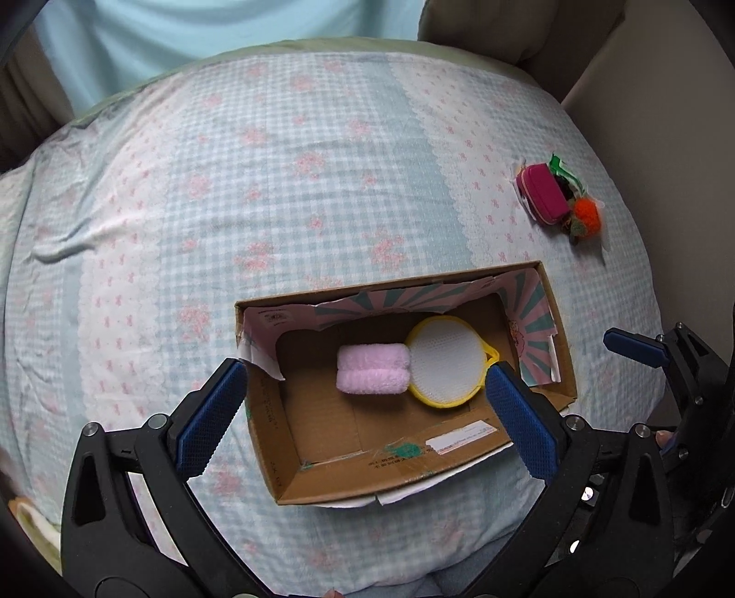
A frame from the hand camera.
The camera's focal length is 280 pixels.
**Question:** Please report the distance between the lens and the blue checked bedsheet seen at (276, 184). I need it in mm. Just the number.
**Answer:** 362

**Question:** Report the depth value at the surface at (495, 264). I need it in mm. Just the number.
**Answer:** 381

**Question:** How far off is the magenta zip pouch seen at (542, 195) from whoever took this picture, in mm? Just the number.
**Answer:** 383

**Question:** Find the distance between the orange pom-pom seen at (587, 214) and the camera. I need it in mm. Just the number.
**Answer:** 372

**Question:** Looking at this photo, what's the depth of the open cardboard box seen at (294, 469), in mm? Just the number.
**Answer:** 225

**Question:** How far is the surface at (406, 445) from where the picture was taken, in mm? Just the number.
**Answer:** 249

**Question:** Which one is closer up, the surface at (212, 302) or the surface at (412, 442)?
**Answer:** surface at (412, 442)

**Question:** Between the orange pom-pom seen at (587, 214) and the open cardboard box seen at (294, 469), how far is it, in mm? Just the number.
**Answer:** 559

